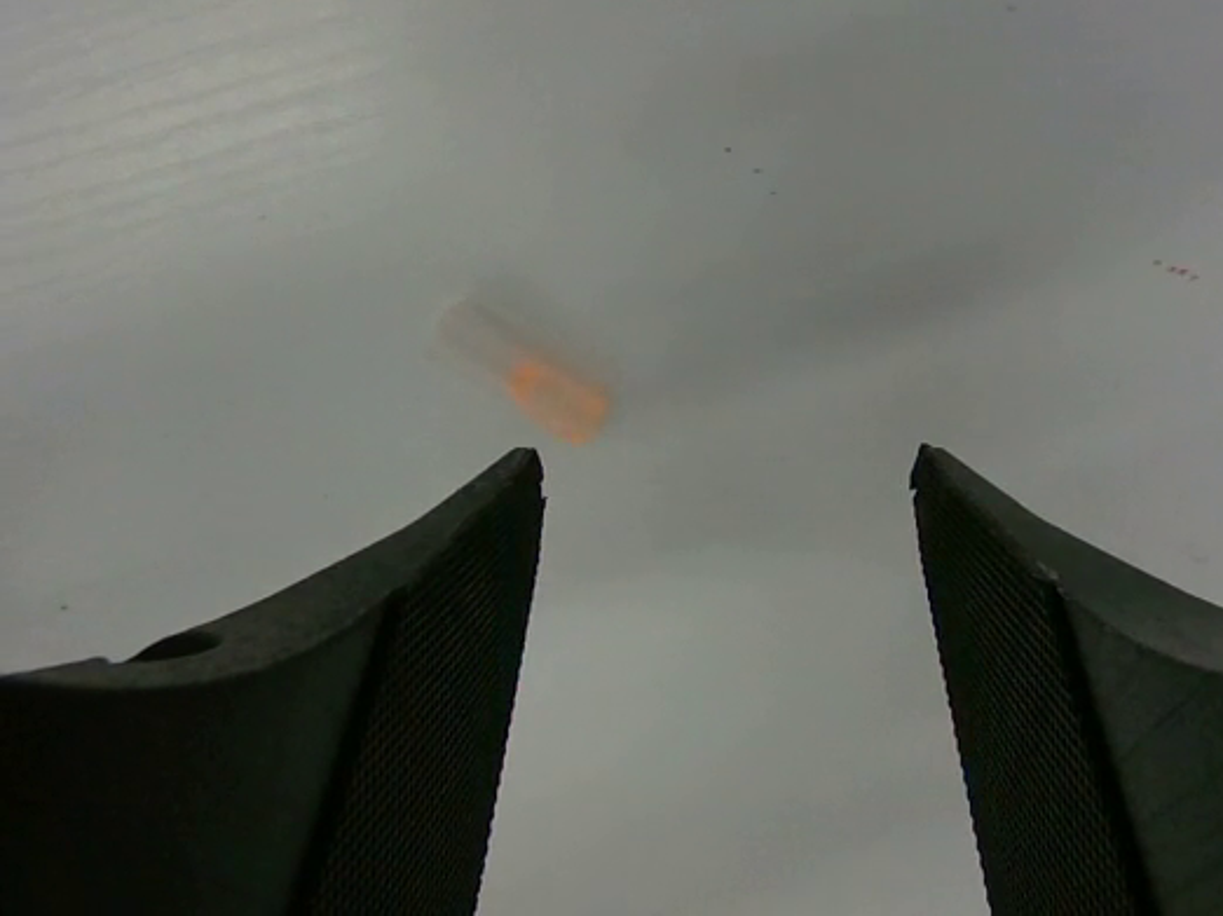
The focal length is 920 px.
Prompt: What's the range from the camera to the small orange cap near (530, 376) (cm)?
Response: The depth is 20.3 cm.

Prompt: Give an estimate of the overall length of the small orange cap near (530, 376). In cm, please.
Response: I make the small orange cap near (530, 376) about 4.4 cm.

